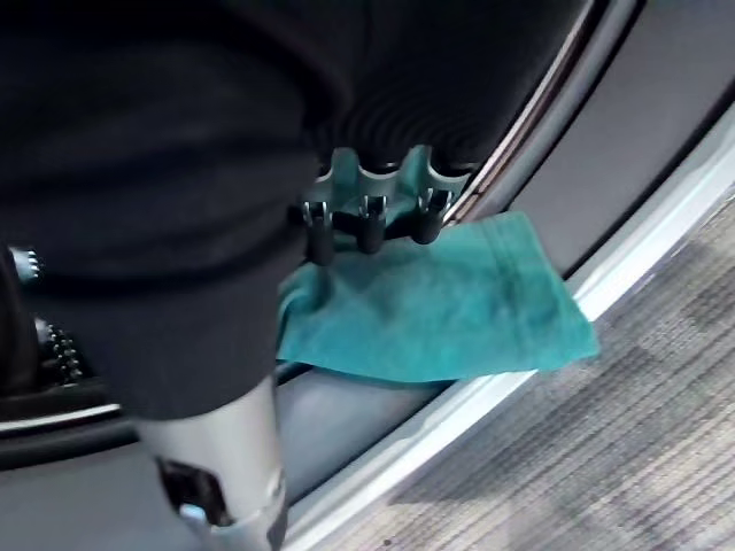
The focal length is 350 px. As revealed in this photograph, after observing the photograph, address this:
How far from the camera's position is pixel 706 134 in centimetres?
11.9

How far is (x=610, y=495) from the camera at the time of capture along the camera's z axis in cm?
33.4

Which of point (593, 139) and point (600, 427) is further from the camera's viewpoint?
point (600, 427)

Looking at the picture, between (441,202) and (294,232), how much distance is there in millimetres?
69

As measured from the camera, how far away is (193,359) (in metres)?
0.055

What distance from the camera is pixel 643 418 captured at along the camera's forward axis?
1.098 feet

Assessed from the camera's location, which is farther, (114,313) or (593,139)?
(593,139)

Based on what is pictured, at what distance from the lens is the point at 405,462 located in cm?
16.0

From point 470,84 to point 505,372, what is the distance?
124 millimetres

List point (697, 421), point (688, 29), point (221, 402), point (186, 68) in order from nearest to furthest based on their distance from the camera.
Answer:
point (186, 68) → point (221, 402) → point (688, 29) → point (697, 421)

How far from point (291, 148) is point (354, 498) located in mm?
164

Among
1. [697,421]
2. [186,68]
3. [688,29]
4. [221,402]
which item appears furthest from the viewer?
[697,421]

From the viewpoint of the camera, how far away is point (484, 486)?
15.28 inches

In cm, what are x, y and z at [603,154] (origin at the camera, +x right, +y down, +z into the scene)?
(8.8, -4.8, 12.4)

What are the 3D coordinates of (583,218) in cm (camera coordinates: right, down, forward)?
(9.1, -2.8, 13.9)

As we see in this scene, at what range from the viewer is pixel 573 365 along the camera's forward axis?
0.371 metres

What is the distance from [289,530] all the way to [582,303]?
0.171 metres

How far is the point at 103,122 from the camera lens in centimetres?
3.7

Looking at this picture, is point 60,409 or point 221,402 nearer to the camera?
point 221,402

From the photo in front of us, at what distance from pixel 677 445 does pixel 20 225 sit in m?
0.466

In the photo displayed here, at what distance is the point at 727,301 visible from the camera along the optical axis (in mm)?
322

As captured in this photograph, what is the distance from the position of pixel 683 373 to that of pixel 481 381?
31.1 centimetres

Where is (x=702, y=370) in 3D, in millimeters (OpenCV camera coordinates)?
(326, 77, 321)
